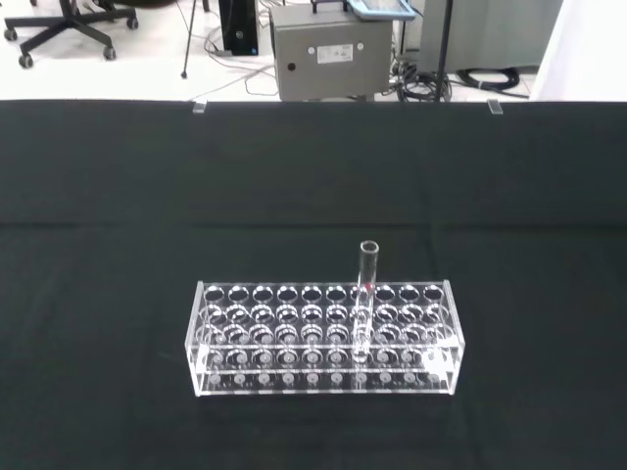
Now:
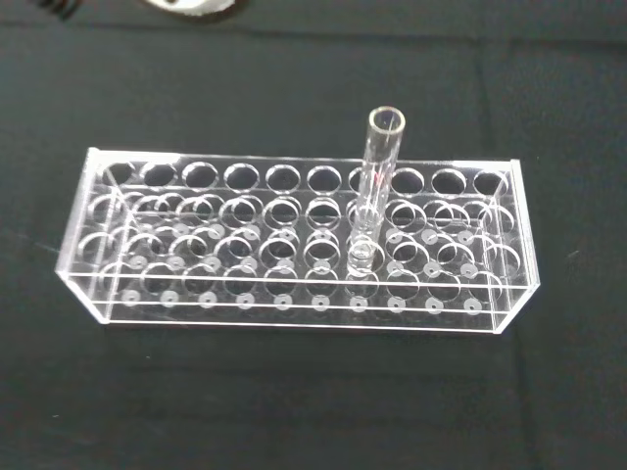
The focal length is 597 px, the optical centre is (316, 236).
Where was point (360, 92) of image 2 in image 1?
[352, 256]
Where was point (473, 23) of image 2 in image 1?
[421, 215]
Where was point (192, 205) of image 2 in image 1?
[258, 311]
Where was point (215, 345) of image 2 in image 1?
[270, 404]
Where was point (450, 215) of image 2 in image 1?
[412, 313]
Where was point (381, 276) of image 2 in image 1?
[374, 350]
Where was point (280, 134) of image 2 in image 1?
[303, 281]
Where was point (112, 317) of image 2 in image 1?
[204, 389]
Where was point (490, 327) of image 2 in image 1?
[446, 388]
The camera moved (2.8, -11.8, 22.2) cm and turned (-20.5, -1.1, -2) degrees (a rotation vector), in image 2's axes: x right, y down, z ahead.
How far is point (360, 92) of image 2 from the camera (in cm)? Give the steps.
Same point in image 1: (352, 256)
Lens distortion: small
With the camera's turn undone = (352, 256) rotated by (20.5, 1.1, 2) degrees = (369, 37)
Disparity in y = 37 - 92 = -55 px
Pixels from centre = 37 - 236 = -199 px
Depth = (focal length · move down - pixels from centre · move ahead) / disparity = (597 · (-11.8) - (-199) · 22.2) / (-55) = (-7044.6 - (-4417.8)) / (-55) = -2626.8 / (-55) = 47.8 cm
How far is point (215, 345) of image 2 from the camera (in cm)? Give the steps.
Same point in image 1: (270, 404)
Lens distortion: small
With the camera's turn undone = (270, 404) rotated by (20.5, 1.1, 2) degrees = (281, 185)
Disparity in y = 185 - 345 = -160 px
Pixels from centre = 185 - 236 = -51 px
Depth = (focal length · move down - pixels from centre · move ahead) / disparity = (597 · (-11.8) - (-51) · 22.2) / (-160) = (-7044.6 - (-1132.2)) / (-160) = -5912.4 / (-160) = 37.0 cm
